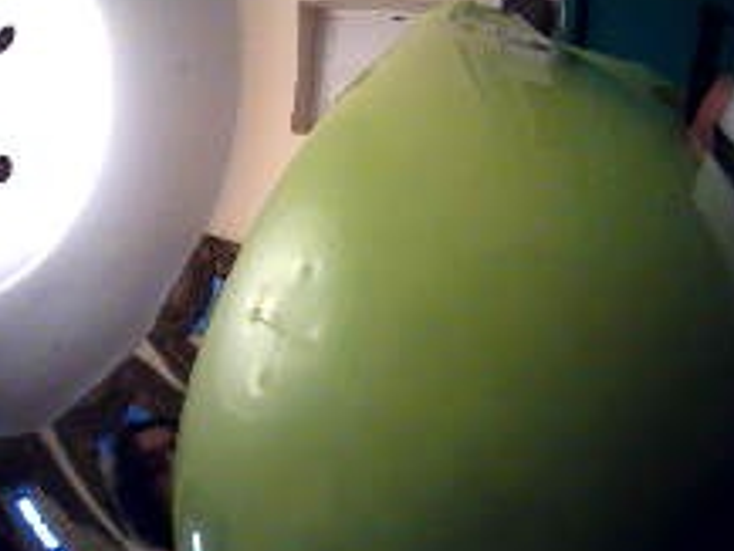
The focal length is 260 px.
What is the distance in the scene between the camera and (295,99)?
2317 millimetres

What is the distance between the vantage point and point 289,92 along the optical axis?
2.33m

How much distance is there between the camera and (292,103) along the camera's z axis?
7.811 ft

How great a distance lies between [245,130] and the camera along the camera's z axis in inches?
105.48

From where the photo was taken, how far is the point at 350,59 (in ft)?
6.87

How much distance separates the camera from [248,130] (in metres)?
2.67
